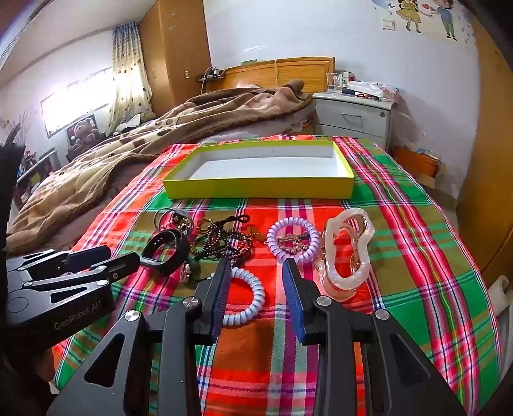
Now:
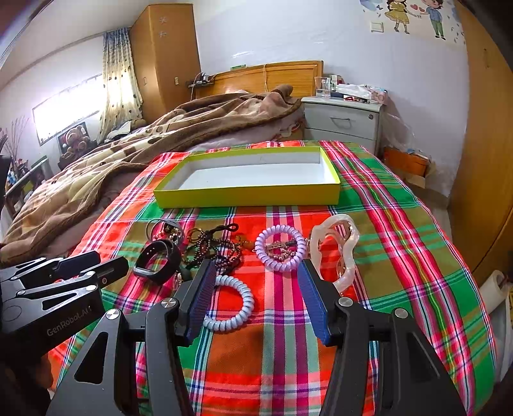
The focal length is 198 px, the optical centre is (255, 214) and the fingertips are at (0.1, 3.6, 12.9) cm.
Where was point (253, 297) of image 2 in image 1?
[264, 291]
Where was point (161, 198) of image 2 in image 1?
[170, 188]
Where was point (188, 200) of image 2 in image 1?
[198, 190]
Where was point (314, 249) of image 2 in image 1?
[328, 242]
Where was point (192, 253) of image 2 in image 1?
[201, 244]
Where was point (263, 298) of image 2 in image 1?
[274, 291]
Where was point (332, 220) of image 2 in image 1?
[346, 213]
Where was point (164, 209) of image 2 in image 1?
[173, 199]
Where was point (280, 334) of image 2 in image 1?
[290, 330]
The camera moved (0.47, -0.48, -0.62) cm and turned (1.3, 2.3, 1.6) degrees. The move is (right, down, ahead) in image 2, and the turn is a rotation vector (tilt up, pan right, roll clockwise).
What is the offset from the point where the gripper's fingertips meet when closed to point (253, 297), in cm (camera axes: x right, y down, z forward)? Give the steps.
Same point in image 1: (264, 291)
Lens distortion: small
Corrected for the turn = (264, 291) rotated by (-1.3, -2.3, -1.6) degrees = (258, 296)
Shift in x = 258 - 253 = 5 px, too small to triangulate
Depth: about 16.5 cm
Right of the camera: about -0.1 cm
Down from the camera: about 7.4 cm
Offset = (right, down, depth) - fingertips = (-0.1, 7.4, 16.5) - (0.1, 3.6, 12.9) = (-0.2, 3.8, 3.6) cm
Between the fingers? no
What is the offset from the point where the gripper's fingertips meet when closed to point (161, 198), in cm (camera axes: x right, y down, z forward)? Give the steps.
Same point in image 1: (170, 188)
Lens distortion: small
Corrected for the turn = (170, 188) rotated by (-1.3, -2.3, -1.6) degrees = (160, 195)
Shift in y = 195 - 198 = -3 px, too small to triangulate
Depth: about 28.6 cm
Right of the camera: about -14.7 cm
Down from the camera: about -2.5 cm
Offset = (right, down, depth) - fingertips = (-14.7, -2.5, 28.6) - (0.1, 3.6, 12.9) = (-14.8, -6.1, 15.7) cm
Between the fingers? no
